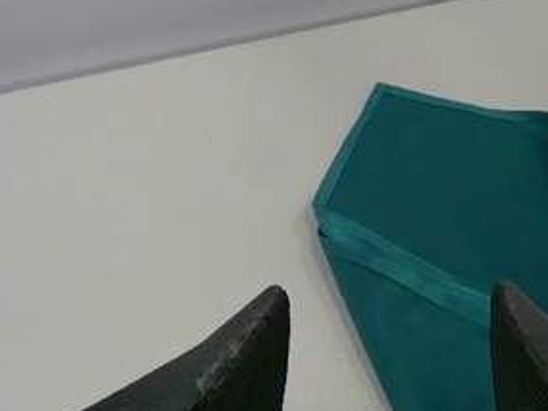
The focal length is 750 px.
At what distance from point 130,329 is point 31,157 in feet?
0.557

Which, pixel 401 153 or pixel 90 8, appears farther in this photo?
pixel 90 8

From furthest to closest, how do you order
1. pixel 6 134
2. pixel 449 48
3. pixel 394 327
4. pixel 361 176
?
pixel 449 48
pixel 6 134
pixel 361 176
pixel 394 327

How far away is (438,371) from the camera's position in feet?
1.228

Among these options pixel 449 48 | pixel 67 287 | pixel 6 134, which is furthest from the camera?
pixel 449 48

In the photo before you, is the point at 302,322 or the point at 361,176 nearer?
the point at 302,322

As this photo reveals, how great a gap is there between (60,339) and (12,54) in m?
0.265

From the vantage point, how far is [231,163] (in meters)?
0.506

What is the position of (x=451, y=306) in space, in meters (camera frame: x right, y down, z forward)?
(0.098, 0.056, 0.404)

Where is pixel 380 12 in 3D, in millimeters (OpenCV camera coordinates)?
(97, -175, 671)

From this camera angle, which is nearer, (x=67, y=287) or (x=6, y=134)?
(x=67, y=287)

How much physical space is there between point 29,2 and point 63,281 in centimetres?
23.0

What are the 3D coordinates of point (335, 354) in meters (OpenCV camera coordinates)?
(0.032, 0.077, 0.389)

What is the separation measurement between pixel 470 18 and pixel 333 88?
160mm

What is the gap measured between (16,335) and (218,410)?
34.5cm

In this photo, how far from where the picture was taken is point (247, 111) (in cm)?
54.7

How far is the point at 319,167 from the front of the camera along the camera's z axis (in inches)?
19.60

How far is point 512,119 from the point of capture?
0.520m

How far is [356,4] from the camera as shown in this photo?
0.654m

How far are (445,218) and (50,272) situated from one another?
232mm

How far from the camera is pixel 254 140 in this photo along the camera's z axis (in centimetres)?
52.2

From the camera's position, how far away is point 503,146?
1.644 ft

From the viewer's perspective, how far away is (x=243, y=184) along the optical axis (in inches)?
19.33
